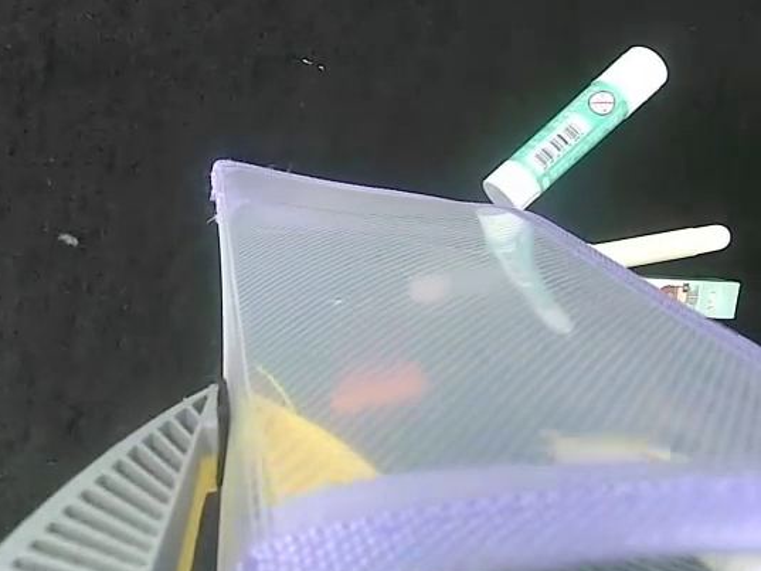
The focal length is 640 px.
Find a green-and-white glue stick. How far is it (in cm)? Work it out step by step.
Position in the image: (577, 131)
Opposite edges: (496, 203), (658, 55)
Span in pixels = √((658 − 496)² + (203 − 55)²) = 219 px
True span ≈ 8.7 cm
Distance from the camera = focal length × true span / span in pixels = 640 × 8.7 / 219 = 25.4 cm
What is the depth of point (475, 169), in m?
0.27
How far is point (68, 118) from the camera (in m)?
0.25
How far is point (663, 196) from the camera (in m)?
0.28
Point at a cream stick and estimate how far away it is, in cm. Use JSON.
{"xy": [662, 244], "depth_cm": 27.6}
